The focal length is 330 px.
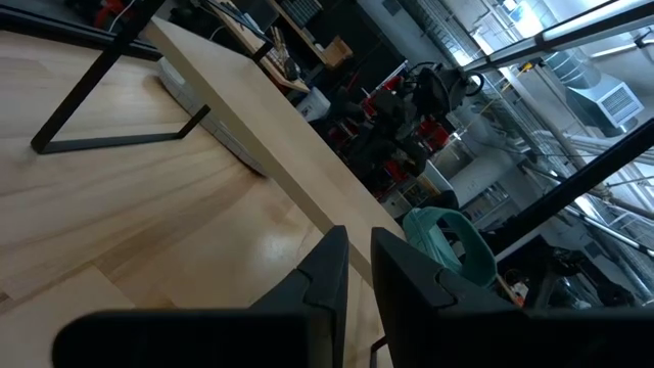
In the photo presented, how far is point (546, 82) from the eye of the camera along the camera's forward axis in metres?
3.311

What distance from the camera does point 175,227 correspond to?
0.340 m

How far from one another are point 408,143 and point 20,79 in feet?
1.647

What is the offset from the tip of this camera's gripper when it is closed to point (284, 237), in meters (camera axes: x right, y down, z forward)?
(-0.079, 0.060, 0.403)

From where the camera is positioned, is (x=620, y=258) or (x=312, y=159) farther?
(x=620, y=258)

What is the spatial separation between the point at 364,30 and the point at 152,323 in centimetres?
325.6

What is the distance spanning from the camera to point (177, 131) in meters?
0.474

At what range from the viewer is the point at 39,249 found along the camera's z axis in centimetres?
22.4

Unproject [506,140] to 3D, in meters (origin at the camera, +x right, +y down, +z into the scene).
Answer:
(1.907, -0.497, 3.545)

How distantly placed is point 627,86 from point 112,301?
3917 millimetres

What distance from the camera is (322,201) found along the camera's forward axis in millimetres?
280

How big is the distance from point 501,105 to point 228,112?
385.2 cm

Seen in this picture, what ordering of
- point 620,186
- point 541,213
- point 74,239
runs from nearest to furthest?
1. point 74,239
2. point 541,213
3. point 620,186

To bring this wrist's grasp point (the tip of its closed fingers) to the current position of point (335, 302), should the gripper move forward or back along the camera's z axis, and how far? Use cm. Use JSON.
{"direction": "back", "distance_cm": 4.7}

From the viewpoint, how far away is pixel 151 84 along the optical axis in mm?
508

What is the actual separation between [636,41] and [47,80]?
12.347ft

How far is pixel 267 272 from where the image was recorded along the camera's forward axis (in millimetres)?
413

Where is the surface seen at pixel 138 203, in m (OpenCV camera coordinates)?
(-0.187, 0.017, 0.323)

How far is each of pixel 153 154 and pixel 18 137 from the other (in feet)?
0.435

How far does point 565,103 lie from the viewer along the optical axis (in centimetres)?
325.3

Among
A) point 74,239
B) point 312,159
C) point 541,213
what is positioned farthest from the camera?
point 541,213

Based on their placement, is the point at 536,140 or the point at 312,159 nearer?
the point at 312,159

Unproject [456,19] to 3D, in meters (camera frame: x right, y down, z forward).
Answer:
(1.209, -1.589, 3.129)

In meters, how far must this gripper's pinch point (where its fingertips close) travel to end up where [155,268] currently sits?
0.245

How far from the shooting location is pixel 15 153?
0.846 feet

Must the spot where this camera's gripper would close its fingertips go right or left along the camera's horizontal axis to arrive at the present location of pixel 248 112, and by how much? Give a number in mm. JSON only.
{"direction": "left", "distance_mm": 82}

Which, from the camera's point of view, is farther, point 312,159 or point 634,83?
point 634,83
